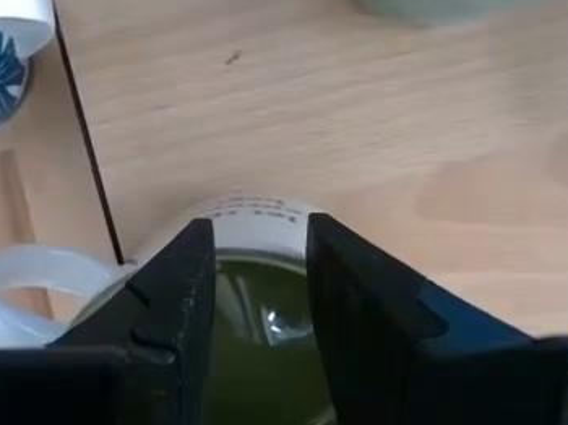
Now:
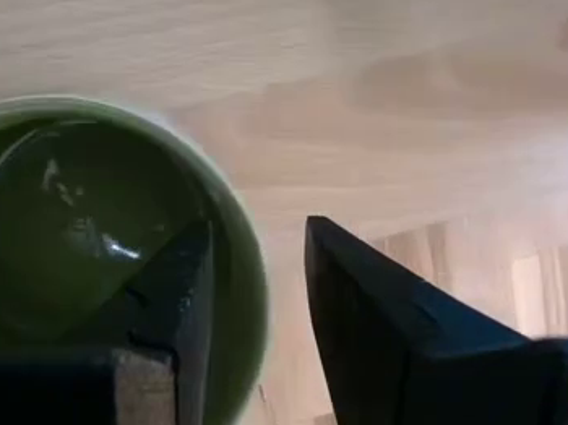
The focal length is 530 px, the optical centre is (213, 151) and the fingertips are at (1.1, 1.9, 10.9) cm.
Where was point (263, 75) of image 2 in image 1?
[433, 154]
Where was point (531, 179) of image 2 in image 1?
out of view
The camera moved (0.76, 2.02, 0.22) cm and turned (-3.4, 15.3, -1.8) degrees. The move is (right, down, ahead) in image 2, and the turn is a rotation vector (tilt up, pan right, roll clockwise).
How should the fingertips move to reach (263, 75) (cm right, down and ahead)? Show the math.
Match in image 1: (433, 154)
Lens distortion: small
Without the rotation = (433, 154) rotated by (3.4, -15.3, 1.8) degrees = (281, 128)
Parallax in y = 128 - 75 = 53 px
Pixels from centre = 128 - 151 = -23 px
Depth = (focal length * move down - pixels from centre * move ahead) / parallax = (530 * 2.02 - (-23) * 0.22) / 53 = (1070.6 - (-5.06)) / 53 = 1075.66 / 53 = 20.3 cm
Right of the camera = (x - centre x) * depth / focal length = (263 - 213) * 20.3 / 530 = 1.9 cm
Down from the camera = (y - centre y) * depth / focal length = (75 - 151) * 20.3 / 530 = -2.9 cm
From the fingertips = (right, down, depth) - fingertips = (1.9, -2.9, 20.3) - (1.1, 1.9, 10.9) = (0.8, -4.8, 9.4) cm
Between the fingers? no
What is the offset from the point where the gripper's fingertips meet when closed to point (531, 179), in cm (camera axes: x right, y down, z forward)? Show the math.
Match in image 1: out of view, so can't triangulate
Depth ≈ 22.6 cm
Right of the camera = (x - centre x) * depth / focal length = (531 - 213) * 22.6 / 530 = 13.6 cm
Down from the camera = (y - centre y) * depth / focal length = (179 - 151) * 22.6 / 530 = 1.2 cm
From the fingertips = (right, down, depth) - fingertips = (13.6, 1.2, 22.6) - (1.1, 1.9, 10.9) = (12.5, -0.7, 11.7) cm
Between the fingers? no
